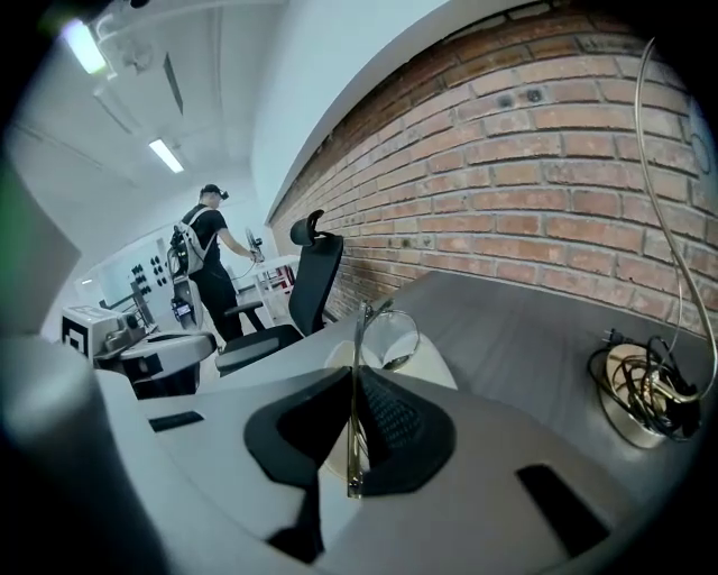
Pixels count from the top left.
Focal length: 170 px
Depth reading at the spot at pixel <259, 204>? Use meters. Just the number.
3.425
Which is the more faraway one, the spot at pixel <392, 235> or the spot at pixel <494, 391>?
spot at pixel <392, 235>
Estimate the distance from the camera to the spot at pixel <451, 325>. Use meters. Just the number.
0.289
